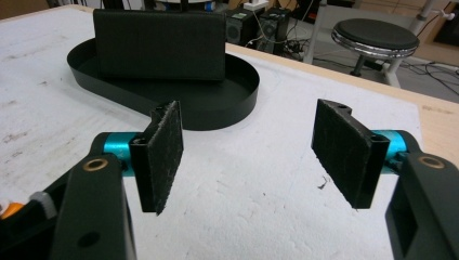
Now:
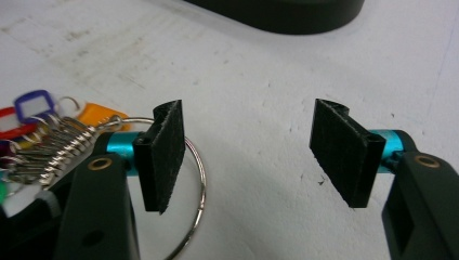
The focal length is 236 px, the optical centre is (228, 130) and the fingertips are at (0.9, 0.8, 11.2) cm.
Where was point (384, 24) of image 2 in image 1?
[269, 119]
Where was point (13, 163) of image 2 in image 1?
out of view
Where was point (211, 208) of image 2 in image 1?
out of view
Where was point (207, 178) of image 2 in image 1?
out of view
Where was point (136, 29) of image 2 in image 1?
[71, 130]
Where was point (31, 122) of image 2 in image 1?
out of view
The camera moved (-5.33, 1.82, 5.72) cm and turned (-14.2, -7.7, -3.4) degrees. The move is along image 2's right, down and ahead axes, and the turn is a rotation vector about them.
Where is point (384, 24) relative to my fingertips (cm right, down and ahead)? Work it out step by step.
In image 1: (269, 119)
Lens distortion: small
Corrected for the turn = (269, 119) rotated by (14.2, 7.7, 3.4) degrees = (308, 61)
Shift in x = 308 − 384 = -76 px
Pixels from centre = 308 − 228 = 80 px
Depth = (focal length × move right − pixels from centre × move ahead) ÷ shift = (236 × (-5.33) − 80 × 5.72) ÷ (-76) = (-1257.88 − 457.6) ÷ (-76) = -1715.48 ÷ (-76) = 22.6 cm
Right of the camera ≈ 15.1 cm
Down from the camera ≈ -10.3 cm
Offset = (right, down, depth) − fingertips = (15.1, -10.3, 22.6) − (0.9, 0.8, 11.2) = (14.2, -11.1, 11.4) cm
Between the fingers? no
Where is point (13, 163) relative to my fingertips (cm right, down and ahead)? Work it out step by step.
In image 1: out of view, so can't triangulate
Estimated depth ≈ 13.7 cm
Right of the camera ≈ -12.7 cm
Down from the camera ≈ 1.9 cm
Offset = (right, down, depth) − fingertips = (-12.7, 1.9, 13.7) − (0.9, 0.8, 11.2) = (-13.6, 1.1, 2.5) cm
Between the fingers? no
